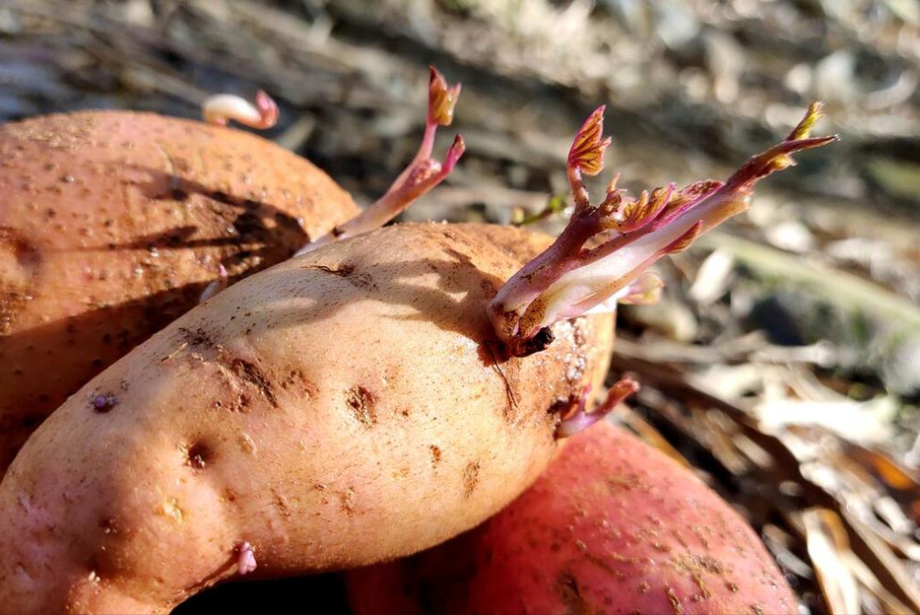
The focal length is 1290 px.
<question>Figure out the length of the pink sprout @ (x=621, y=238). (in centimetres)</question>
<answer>5.0 cm</answer>
